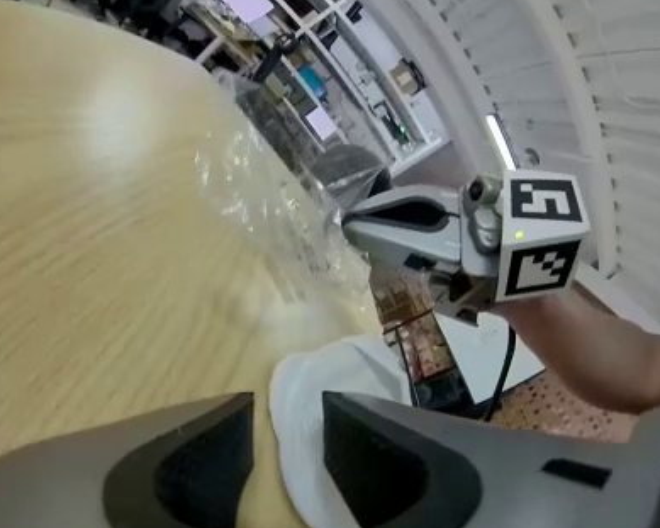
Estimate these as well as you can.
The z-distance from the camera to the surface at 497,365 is 187cm.
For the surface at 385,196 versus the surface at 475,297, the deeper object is the surface at 385,196.
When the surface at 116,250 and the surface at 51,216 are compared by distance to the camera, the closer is the surface at 51,216.
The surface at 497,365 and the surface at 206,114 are 243cm apart.
